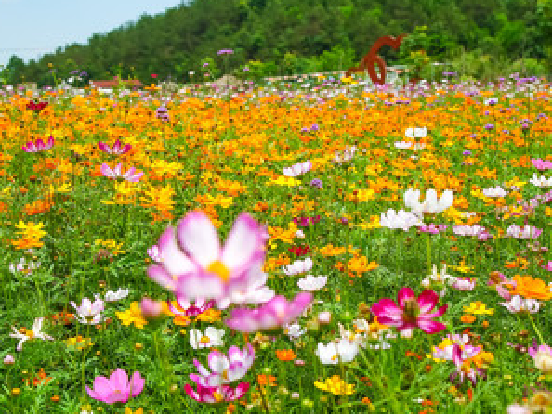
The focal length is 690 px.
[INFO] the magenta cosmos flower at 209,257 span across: 8.4 cm.
